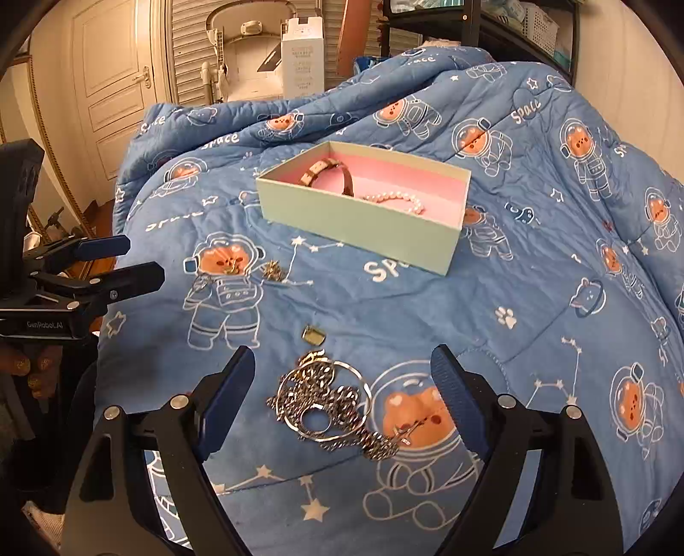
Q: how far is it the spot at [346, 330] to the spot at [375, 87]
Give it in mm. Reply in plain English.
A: The spot at [346, 330] and the spot at [375, 87] sit about 431mm from each other.
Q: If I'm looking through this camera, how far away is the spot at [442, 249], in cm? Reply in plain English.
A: The camera sees the spot at [442, 249] at a depth of 19.7cm.
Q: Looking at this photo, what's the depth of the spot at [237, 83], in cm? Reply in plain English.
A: Along the camera's viewing axis, the spot at [237, 83] is 106.0cm out.
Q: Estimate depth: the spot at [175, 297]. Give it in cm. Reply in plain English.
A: Relative to the camera, the spot at [175, 297] sits at a depth of 18.3cm.
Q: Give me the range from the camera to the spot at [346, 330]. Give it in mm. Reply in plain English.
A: Relative to the camera, the spot at [346, 330] sits at a depth of 175mm.
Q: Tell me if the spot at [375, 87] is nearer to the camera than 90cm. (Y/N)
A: Y
